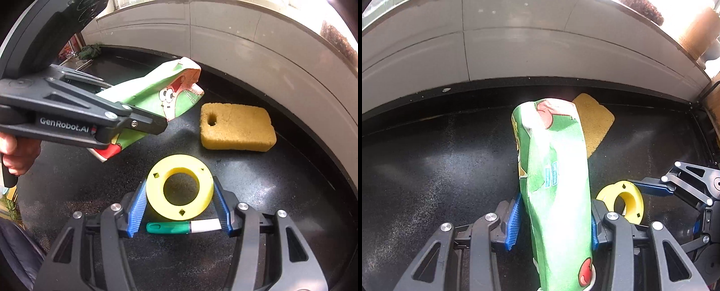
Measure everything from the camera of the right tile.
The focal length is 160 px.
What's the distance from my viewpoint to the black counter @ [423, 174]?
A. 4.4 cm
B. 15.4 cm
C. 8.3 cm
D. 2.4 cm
B. 15.4 cm
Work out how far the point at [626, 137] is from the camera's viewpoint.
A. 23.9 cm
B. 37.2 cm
A. 23.9 cm
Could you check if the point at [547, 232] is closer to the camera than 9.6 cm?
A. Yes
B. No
A. Yes
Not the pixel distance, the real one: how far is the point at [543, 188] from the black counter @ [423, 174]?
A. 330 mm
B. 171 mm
B. 171 mm
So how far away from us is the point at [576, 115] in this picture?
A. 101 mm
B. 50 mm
A. 101 mm
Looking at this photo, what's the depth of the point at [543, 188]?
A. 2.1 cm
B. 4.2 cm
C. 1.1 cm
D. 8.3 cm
D. 8.3 cm
